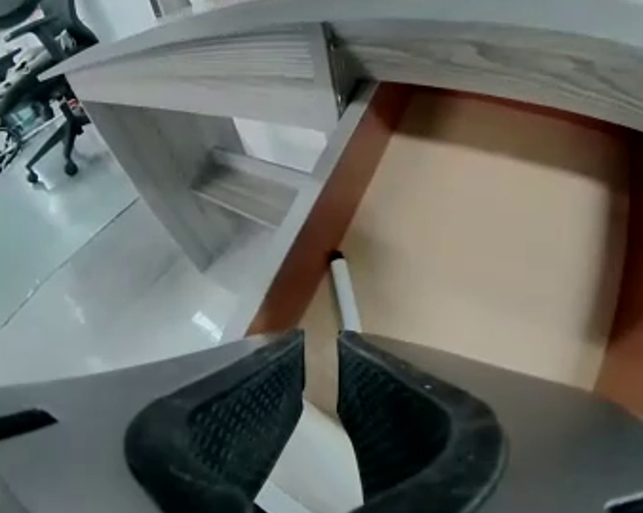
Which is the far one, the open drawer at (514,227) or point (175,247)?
Point (175,247)
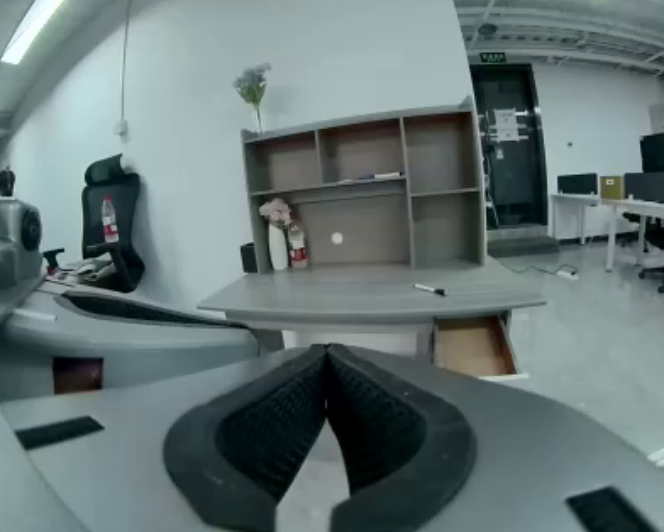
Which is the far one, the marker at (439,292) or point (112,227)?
Point (112,227)
